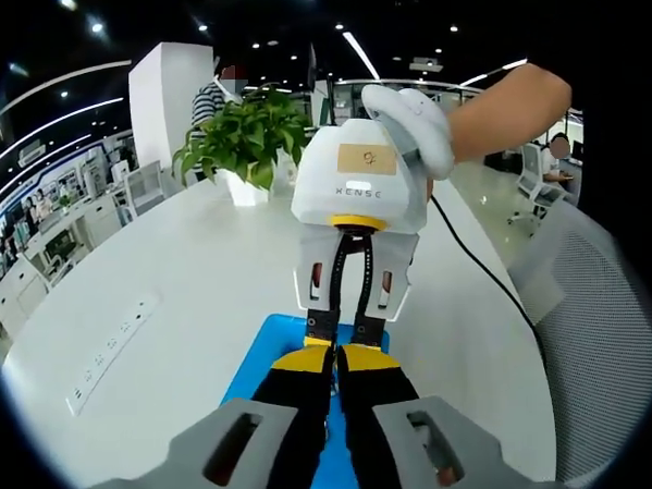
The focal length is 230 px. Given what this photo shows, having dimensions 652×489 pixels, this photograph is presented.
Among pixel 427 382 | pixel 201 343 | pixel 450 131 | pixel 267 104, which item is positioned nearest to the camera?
pixel 450 131

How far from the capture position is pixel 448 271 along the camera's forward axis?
0.33 m

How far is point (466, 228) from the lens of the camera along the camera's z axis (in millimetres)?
442

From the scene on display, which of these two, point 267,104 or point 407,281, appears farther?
point 267,104

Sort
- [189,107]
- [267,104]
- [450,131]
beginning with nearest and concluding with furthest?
[450,131] < [267,104] < [189,107]

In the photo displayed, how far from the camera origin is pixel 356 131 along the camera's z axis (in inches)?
3.75

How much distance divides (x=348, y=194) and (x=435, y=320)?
240 millimetres

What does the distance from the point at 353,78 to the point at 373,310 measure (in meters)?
6.54

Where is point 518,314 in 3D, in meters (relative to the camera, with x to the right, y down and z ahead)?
(0.272, 0.100, 0.229)

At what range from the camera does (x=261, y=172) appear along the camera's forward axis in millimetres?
539

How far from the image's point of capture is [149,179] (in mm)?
1814

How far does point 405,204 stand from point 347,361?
0.07 metres

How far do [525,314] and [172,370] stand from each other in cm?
47.8

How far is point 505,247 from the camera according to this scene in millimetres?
1630

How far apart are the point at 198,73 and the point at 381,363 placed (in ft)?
12.58

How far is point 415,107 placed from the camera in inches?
3.38

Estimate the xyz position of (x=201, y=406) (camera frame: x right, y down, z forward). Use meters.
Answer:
(-0.134, 0.173, 0.173)

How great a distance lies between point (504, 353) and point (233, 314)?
359 mm

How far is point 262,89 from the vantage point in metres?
0.51

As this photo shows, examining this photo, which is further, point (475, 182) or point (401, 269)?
point (475, 182)

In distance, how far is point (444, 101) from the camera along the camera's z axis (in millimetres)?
4540

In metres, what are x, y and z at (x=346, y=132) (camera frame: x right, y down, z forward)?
(0.009, -0.051, 0.096)

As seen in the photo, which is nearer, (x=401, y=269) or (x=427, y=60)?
(x=401, y=269)
